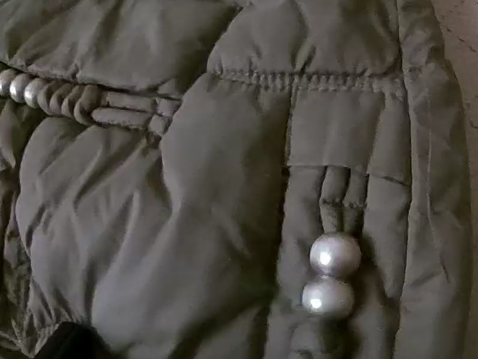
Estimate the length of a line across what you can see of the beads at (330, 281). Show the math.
True size ≈ 1.8 cm
Opposite edges: (325, 316), (338, 233)
Size in the image = sqrt((338 - 325)^2 + (316 - 233)^2) = 84 px
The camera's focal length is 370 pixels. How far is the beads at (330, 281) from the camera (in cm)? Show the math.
Depth = focal length * true size / size in the image = 370 * 1.8 / 84 = 7.9 cm
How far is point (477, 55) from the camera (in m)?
0.12
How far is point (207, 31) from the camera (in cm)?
10.2
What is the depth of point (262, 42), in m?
0.10
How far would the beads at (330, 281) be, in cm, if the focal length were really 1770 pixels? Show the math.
Depth = focal length * true size / size in the image = 1770 * 1.8 / 84 = 37.9 cm
